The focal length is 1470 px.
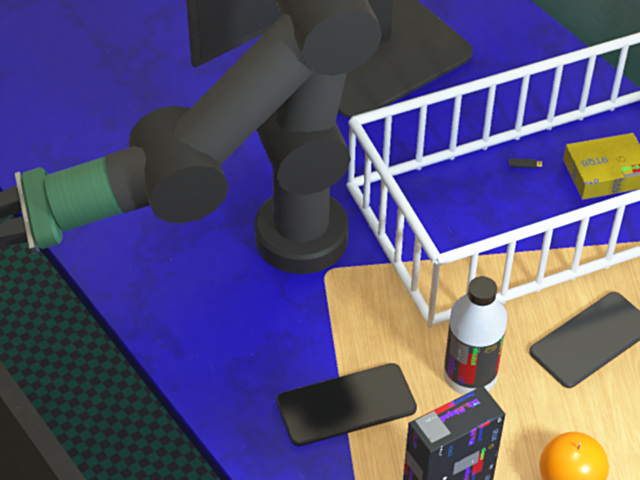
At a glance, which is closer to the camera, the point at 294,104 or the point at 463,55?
the point at 294,104

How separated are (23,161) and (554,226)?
67.7 cm

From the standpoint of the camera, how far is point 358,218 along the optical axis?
1.799 metres

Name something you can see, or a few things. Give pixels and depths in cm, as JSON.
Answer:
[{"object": "plug", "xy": [524, 163], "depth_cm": 185.2}, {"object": "box", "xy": [604, 165], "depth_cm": 181.9}]

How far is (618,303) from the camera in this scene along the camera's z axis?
1706 millimetres

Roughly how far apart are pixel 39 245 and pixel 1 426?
0.194 metres

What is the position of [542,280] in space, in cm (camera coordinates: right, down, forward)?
(25.9, 4.7, 171.3)

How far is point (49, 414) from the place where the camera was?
2703 mm

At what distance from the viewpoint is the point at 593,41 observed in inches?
83.98

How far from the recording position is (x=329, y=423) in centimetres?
159.6

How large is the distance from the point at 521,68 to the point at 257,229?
0.379 metres

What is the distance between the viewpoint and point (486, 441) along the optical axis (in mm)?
1436

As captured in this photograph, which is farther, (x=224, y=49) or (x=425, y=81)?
(x=425, y=81)

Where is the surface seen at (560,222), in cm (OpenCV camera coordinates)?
(26.8, -1.9, 163.7)

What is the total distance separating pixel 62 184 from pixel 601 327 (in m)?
0.629

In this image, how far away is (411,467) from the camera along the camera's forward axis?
4.759 ft

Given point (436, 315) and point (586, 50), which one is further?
point (586, 50)

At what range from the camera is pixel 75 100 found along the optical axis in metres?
1.928
